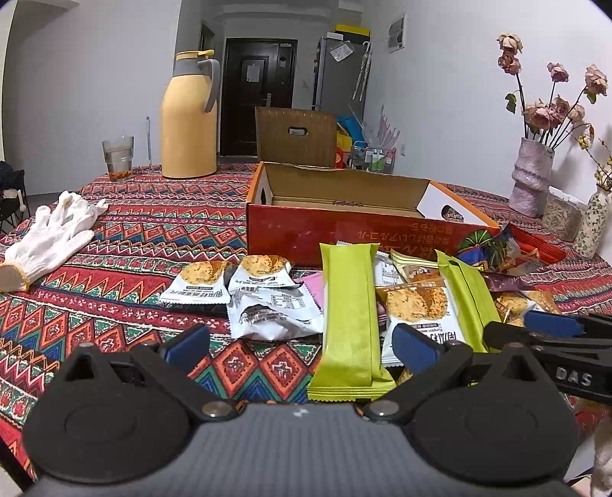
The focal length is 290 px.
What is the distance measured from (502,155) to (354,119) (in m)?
1.892

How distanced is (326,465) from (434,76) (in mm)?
1941

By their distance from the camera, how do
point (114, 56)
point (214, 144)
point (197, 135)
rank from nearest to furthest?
point (197, 135), point (214, 144), point (114, 56)

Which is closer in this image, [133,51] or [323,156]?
[323,156]

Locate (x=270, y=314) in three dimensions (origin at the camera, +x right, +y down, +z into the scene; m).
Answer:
(-0.023, 0.044, 0.210)

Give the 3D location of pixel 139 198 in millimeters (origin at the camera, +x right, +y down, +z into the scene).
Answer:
(-309, -108, 475)

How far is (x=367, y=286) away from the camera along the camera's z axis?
0.688 feet

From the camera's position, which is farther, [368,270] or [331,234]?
[331,234]

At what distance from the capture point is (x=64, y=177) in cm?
238.9

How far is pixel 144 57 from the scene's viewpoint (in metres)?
1.946

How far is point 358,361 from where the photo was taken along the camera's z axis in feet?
0.546

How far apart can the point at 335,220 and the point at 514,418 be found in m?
0.257

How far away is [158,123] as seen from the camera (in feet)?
7.606

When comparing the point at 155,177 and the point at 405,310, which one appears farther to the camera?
the point at 155,177

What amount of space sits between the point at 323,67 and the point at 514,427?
325.6cm

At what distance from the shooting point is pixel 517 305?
0.227 meters

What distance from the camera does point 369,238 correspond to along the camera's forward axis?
0.303 metres

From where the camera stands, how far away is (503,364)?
0.072m

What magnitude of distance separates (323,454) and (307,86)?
4956 millimetres

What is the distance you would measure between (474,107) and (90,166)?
3.441m

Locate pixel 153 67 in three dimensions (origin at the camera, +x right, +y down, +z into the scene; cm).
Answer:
(-141.9, -179.5, 202.4)

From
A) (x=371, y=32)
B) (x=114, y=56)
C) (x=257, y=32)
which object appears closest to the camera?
(x=114, y=56)

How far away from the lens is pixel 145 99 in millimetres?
2176
